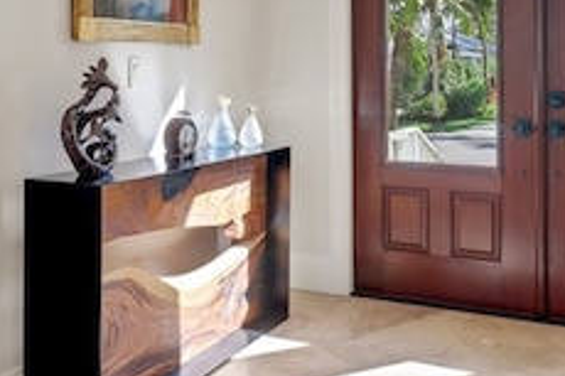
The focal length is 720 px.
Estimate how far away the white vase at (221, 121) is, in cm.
363.5
